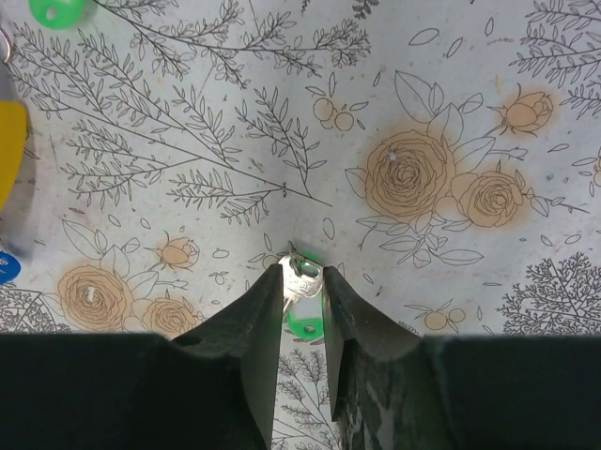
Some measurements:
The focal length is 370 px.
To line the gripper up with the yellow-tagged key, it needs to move 5.0 in left.
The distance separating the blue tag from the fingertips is 5.8 in.
